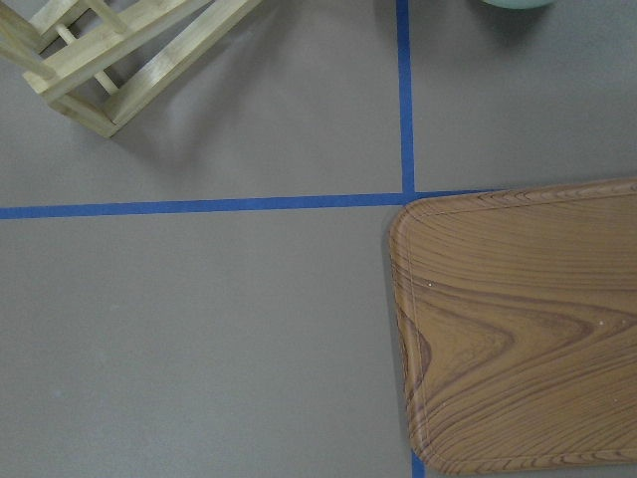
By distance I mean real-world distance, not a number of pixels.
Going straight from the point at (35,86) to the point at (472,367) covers 363 mm.
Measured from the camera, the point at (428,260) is 358 mm away.
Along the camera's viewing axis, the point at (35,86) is 299 mm out.
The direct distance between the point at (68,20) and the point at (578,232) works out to 454 mm.
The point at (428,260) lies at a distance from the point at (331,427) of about 154 mm.
